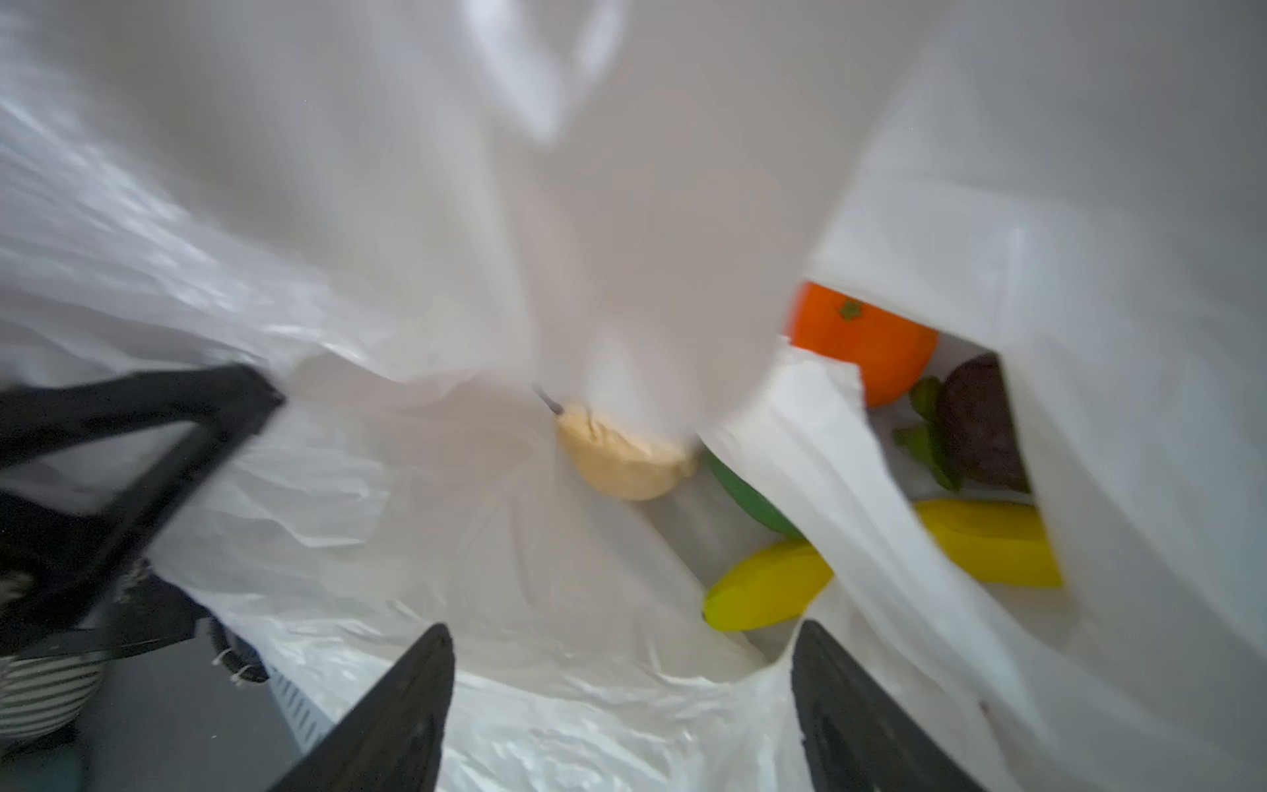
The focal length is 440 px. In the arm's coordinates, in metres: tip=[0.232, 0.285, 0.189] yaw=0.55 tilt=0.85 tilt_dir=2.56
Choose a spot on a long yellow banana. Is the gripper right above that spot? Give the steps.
Long yellow banana: pixel (767, 586)
Spot straight below the gripper: (744, 579)
Offset right in the picture: about 0.010 m
Offset up in the picture: about -0.003 m
Picture right, in the arm's axes = (cos(yaw), sin(yaw)) = (cos(0.55), sin(0.55)) = (0.853, 0.523)
Picture up, in the arm's axes = (-sin(yaw), cos(yaw)) = (-0.523, 0.853)
Move = offset right * picture right + offset up * picture up = 0.010 * (0.853, 0.523) + (-0.003) * (-0.523, 0.853) = (0.010, 0.003) m
Target = tip + move = (0.232, 0.285) + (0.010, 0.003) = (0.242, 0.288) m
Length of the move = sqrt(0.010^2 + 0.003^2) = 0.010 m
Lined up (within 0.02 m)? 0.010 < 0.02, so yes
